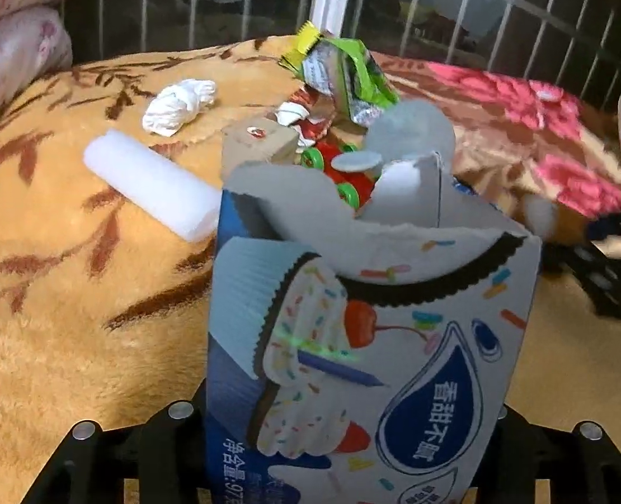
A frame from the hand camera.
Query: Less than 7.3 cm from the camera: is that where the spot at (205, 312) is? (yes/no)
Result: no
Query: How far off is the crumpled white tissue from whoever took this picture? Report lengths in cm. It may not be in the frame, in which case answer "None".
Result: 23.4 cm
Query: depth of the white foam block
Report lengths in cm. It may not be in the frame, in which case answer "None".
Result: 17.9 cm
